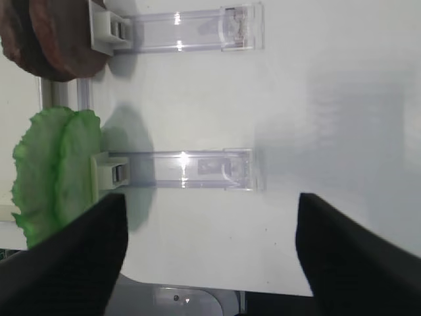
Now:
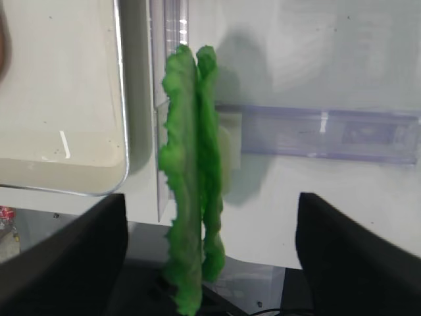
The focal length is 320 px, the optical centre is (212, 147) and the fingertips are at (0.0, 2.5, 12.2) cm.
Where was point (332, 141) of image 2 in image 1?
[191, 173]
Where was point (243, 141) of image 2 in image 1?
[131, 177]
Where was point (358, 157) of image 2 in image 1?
[210, 184]
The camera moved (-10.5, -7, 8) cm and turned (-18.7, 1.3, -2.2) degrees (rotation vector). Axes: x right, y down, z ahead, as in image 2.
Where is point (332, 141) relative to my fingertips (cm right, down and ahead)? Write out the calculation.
Match in image 1: (191, 173)
Lens distortion: small
Corrected for the turn = (191, 173) rotated by (18.7, -1.3, 2.2) degrees = (184, 66)
Disparity in x = 184 - 332 = -148 px
Pixels from centre = 184 - 212 = -28 px
Depth = (focal length · move right - pixels from centre · move ahead) / disparity = (320 · (-10.5) - (-28) · 8) / (-148) = (-3360 - (-224)) / (-148) = -3136 / (-148) = 21.2 cm
Right of the camera = (x - centre x) · depth / focal length = (332 - 212) · 21.2 / 320 = 8.0 cm
Down from the camera = (y - centre y) · depth / focal length = (141 - 147) · 21.2 / 320 = -0.4 cm
From the fingertips = (right, down, depth) - fingertips = (8.0, -0.4, 21.2) - (0.0, 2.5, 12.2) = (8.0, -2.9, 9.0) cm
Would the fingertips close on that exact spot? no
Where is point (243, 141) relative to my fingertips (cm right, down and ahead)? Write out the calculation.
Match in image 1: (131, 177)
Lens distortion: small
Corrected for the turn = (131, 177) rotated by (18.7, -1.3, 2.2) degrees = (122, 68)
Disparity in x = 122 - 243 = -121 px
Pixels from centre = 122 - 212 = -90 px
Depth = (focal length · move right - pixels from centre · move ahead) / disparity = (320 · (-10.5) - (-90) · 8) / (-121) = (-3360 - (-720)) / (-121) = -2640 / (-121) = 21.8 cm
Right of the camera = (x - centre x) · depth / focal length = (243 - 212) · 21.8 / 320 = 2.1 cm
Down from the camera = (y - centre y) · depth / focal length = (141 - 147) · 21.8 / 320 = -0.4 cm
From the fingertips = (right, down, depth) - fingertips = (2.1, -0.4, 21.8) - (0.0, 2.5, 12.2) = (2.1, -2.9, 9.6) cm
Would the fingertips close on that exact spot? no
